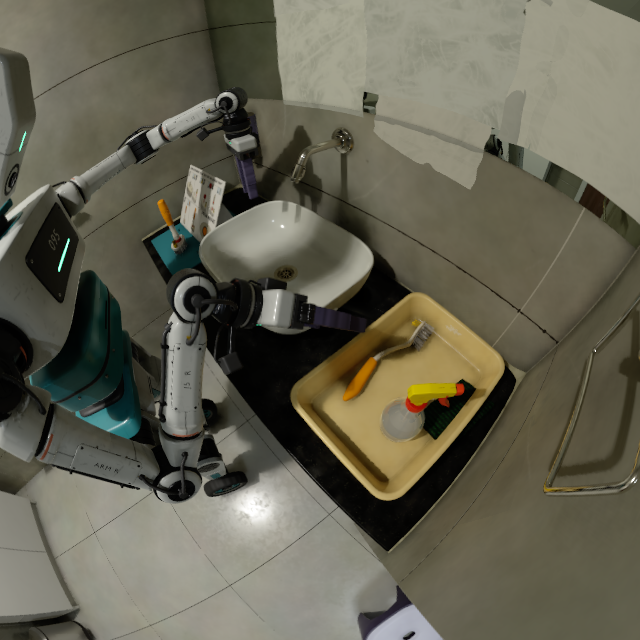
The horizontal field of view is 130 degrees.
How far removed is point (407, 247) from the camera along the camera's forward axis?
0.681 meters

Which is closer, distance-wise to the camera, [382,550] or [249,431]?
[382,550]

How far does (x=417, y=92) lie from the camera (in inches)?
15.01

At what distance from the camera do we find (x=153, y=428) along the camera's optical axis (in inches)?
25.91

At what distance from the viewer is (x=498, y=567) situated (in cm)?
14.1

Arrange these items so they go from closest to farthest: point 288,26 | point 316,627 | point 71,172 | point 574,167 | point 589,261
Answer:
1. point 574,167
2. point 589,261
3. point 288,26
4. point 71,172
5. point 316,627

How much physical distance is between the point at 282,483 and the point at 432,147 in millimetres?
1381

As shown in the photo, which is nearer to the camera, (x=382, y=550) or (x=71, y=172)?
(x=382, y=550)

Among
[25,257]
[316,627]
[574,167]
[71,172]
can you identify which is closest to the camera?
[25,257]

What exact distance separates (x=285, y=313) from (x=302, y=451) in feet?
1.084

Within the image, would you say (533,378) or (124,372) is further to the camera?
(124,372)

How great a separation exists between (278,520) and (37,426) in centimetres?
119.3

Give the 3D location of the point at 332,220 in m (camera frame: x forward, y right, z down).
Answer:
(0.856, 0.040, -0.316)

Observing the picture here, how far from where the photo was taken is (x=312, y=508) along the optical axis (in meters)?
1.092

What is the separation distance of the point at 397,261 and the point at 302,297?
459 mm

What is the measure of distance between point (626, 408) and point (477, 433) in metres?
0.435

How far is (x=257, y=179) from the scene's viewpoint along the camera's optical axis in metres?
1.053

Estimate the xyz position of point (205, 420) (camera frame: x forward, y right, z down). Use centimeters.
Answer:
(122.5, -55.4, 48.6)

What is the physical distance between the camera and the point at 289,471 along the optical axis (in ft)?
3.945

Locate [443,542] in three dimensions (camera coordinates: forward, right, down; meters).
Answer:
(0.276, 0.170, 0.307)

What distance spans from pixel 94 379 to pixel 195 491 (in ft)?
0.852

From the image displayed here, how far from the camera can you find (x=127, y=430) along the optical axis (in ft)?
1.616

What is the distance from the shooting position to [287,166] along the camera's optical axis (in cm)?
84.8
